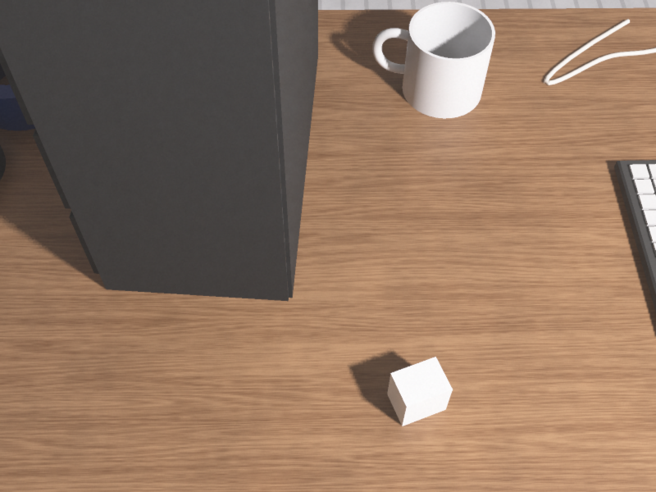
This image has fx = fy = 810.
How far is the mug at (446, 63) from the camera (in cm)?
84.6
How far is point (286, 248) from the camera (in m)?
0.68
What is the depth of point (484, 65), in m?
0.82
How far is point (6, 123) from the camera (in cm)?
84.5
